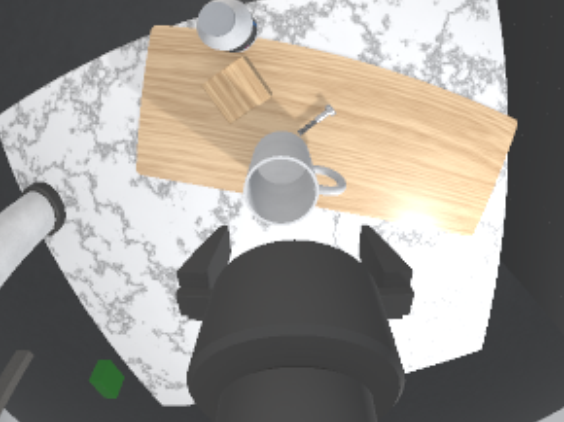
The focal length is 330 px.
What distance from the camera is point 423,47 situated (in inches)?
13.87

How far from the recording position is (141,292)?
519mm

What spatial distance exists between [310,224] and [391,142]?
0.524 ft

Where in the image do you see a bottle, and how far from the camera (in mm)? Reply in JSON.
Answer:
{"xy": [222, 22], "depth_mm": 237}

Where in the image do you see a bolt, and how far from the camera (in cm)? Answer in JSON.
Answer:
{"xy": [317, 119], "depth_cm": 38.4}

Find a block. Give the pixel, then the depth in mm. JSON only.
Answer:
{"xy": [238, 90], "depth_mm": 329}

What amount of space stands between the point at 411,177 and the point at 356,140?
0.315ft

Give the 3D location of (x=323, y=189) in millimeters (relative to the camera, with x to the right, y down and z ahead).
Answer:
(42, -22, 331)

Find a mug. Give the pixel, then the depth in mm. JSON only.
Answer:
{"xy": [284, 179], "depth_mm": 426}

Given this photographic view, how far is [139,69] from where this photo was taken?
0.365 meters

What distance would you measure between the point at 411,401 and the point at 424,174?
8.262 ft

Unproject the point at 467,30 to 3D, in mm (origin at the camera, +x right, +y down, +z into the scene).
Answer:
(240, -240, 337)

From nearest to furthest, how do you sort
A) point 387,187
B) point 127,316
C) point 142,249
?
point 387,187, point 142,249, point 127,316

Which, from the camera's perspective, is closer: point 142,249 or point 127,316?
point 142,249

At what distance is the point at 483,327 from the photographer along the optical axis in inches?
22.50

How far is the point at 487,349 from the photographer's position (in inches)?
76.54

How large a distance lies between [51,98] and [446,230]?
0.626 metres

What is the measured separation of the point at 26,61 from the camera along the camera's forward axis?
1.111 m

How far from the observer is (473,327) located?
569 millimetres

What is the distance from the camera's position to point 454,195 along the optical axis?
0.439 metres
